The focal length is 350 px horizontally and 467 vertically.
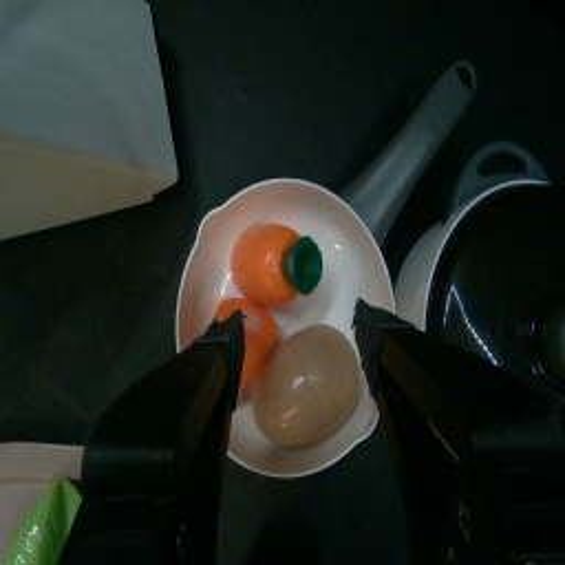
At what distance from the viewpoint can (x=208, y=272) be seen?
7.45 inches

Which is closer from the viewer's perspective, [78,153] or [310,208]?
[78,153]

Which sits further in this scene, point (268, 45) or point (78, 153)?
point (268, 45)

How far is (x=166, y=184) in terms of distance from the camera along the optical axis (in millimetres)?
181

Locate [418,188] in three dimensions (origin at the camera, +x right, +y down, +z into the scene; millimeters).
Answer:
(87, -45, 224)

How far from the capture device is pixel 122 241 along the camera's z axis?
0.198 metres

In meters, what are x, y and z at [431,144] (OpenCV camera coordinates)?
(0.090, -0.062, 0.210)

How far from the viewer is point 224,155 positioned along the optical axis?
0.209 metres

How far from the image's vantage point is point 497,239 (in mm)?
165

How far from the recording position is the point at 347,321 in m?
0.203

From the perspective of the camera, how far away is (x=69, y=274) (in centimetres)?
19.3

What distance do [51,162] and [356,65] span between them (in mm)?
179

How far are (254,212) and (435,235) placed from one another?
99 millimetres

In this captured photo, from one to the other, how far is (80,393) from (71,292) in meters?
0.043

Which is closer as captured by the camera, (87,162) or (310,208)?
(87,162)

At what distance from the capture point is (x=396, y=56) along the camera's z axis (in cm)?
22.8

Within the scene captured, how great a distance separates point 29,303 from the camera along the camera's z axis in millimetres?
190

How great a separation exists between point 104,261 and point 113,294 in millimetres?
15

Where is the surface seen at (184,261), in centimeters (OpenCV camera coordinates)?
(-5.8, -0.8, 20.2)

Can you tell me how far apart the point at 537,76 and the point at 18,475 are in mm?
368

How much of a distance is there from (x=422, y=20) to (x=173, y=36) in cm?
16.4
